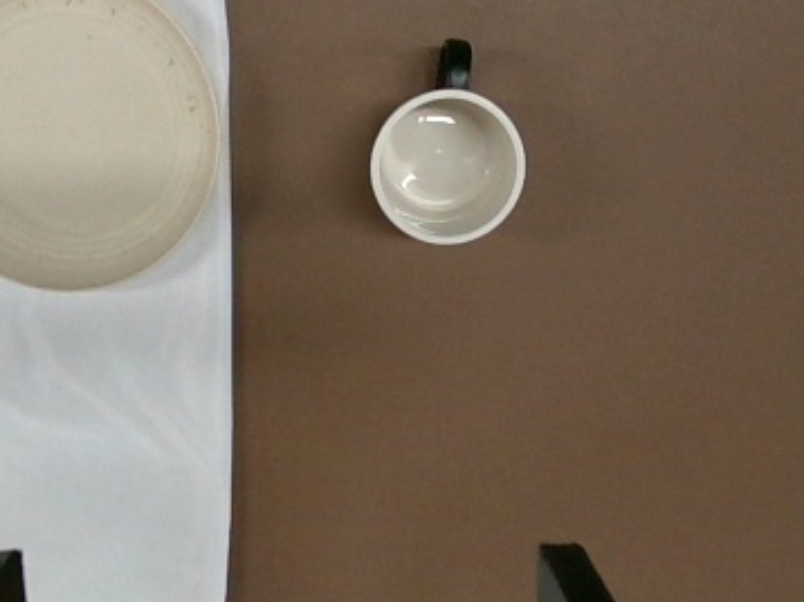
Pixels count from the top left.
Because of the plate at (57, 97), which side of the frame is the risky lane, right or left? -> left
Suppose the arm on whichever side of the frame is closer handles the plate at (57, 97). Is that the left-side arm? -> yes
